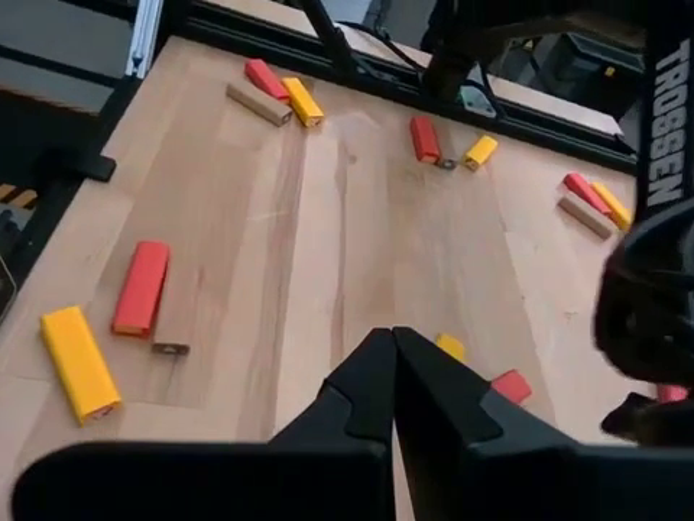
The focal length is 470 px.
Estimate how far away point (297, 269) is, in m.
0.40
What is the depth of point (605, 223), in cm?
58.1
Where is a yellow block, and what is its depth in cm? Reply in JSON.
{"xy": [78, 361], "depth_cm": 28.2}
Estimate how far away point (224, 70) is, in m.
0.55
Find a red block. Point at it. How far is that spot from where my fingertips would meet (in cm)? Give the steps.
Where the fingertips would meet: at (394, 342), depth ~ 10.9 cm
Red block: at (139, 298), depth ~ 32.2 cm
Ahead = object depth - fingertip depth = 32.2 - 10.9 = 21.3 cm
Right of the fingertips ~ -15.6 cm
Down from the fingertips ~ 0.6 cm
Distance = sqrt(ahead**2 + right**2 + down**2) = sqrt(21.3**2 + (-15.6)**2 + 0.6**2) = 26.4 cm
